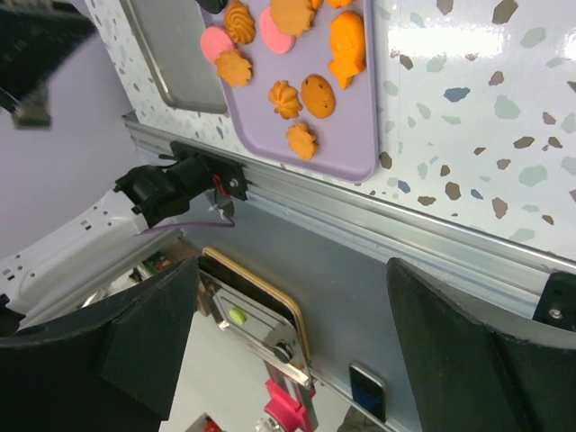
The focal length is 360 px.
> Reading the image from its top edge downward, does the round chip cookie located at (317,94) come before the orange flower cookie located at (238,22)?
no
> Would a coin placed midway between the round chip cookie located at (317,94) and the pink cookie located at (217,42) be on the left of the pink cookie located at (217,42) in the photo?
no
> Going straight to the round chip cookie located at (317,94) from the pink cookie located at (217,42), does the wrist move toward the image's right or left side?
right
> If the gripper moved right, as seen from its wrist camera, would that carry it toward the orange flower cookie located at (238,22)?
no
